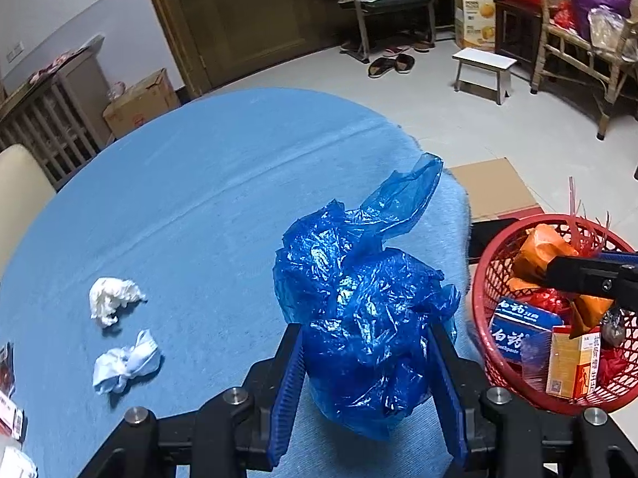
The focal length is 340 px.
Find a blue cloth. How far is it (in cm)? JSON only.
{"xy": [184, 208], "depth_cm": 38.7}
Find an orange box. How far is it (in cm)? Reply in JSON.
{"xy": [574, 358], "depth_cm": 29.5}
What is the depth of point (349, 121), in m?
0.45
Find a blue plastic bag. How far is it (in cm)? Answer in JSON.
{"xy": [364, 301], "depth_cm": 11.2}
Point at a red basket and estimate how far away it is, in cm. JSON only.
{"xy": [498, 249], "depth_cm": 34.6}
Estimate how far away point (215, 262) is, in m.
0.32
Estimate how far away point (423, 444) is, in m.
0.20
